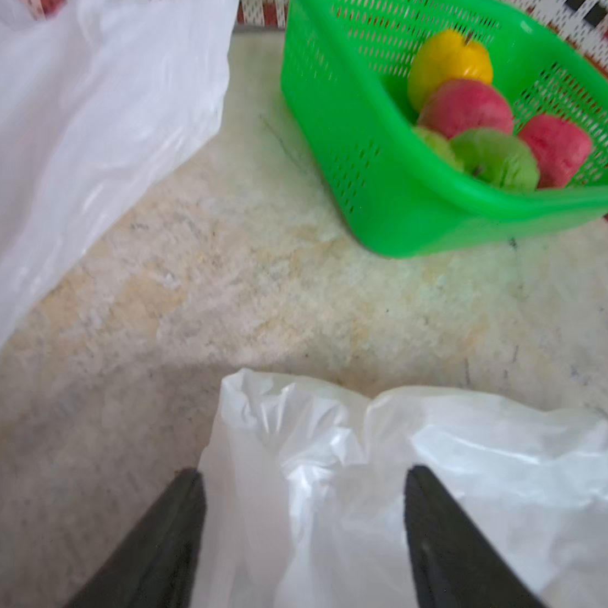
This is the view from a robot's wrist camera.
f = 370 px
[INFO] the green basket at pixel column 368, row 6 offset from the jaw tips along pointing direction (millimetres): 342
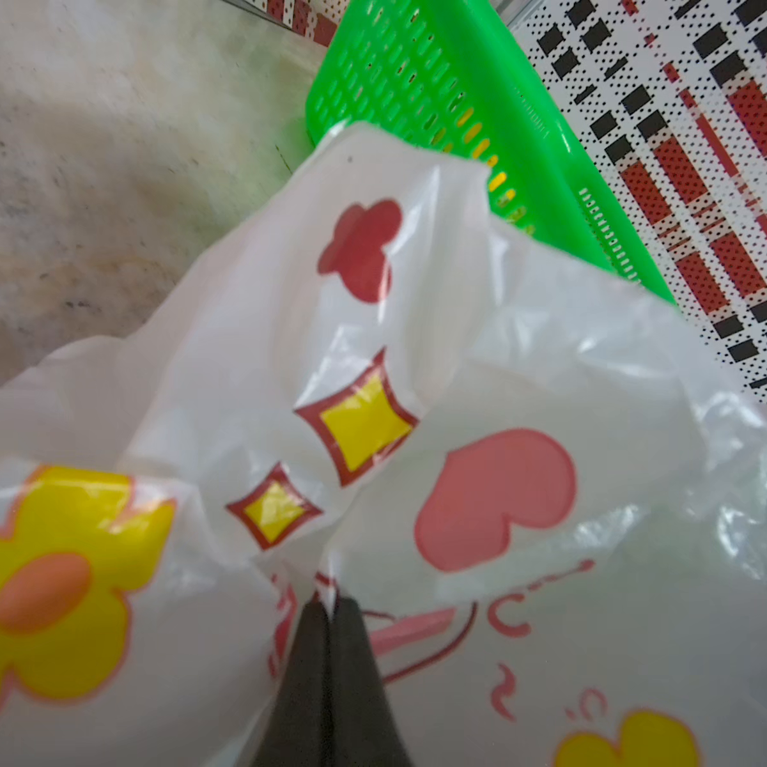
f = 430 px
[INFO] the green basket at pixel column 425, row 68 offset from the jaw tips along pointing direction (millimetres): 142
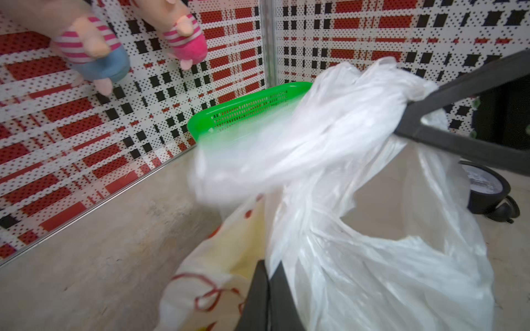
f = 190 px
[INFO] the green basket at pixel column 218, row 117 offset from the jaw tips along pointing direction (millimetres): 423
